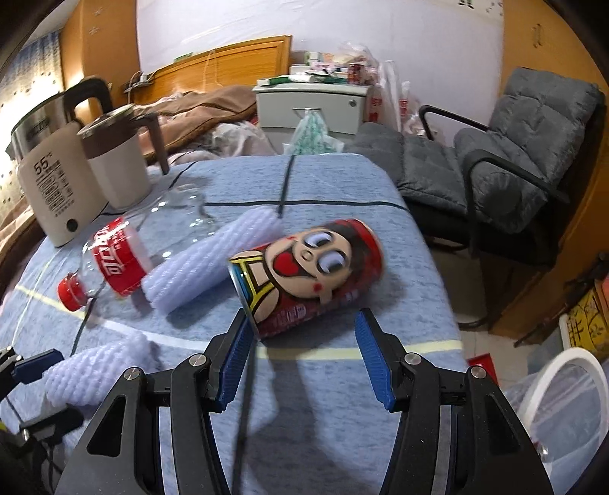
Tell me how far into the scene the surface at (338, 436) sits, measured from the camera.
A. 51 millimeters
B. 94 millimeters
C. 28 millimeters
D. 172 millimeters

B

Let me know the depth of the surface at (386, 446).
A. 47 millimeters
B. 87 millimeters

B

How far is the surface at (218, 279) located from the surface at (482, 272)?
A. 568 millimeters
B. 312 millimeters
C. 1034 millimeters

C

Which one is deeper in the image, the surface at (218, 279) or the surface at (482, 272)?
A. the surface at (218, 279)
B. the surface at (482, 272)

B

Relative to the camera, is the surface at (331, 83) farther off than the surface at (367, 299)?
A. No
B. Yes

B

